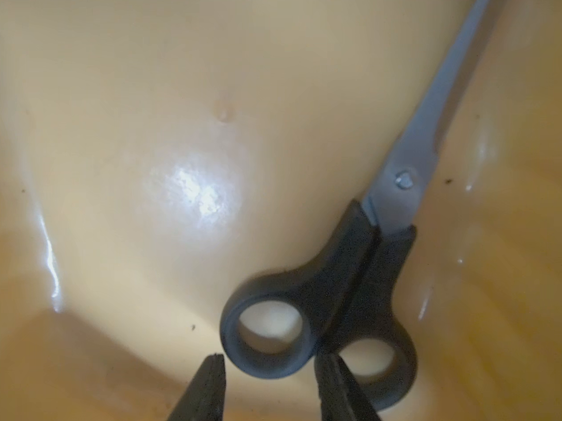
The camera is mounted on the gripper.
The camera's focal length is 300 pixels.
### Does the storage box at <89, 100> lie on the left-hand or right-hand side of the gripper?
left

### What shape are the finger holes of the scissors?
Rounded loops

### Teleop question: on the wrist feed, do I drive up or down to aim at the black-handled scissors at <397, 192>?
up

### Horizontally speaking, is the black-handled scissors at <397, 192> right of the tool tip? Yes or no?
yes

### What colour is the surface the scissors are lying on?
Yellow-orange

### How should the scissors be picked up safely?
Grip them by the handles and keep the blades closed and pointed away from people.

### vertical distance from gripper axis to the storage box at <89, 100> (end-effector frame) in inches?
up 2.8

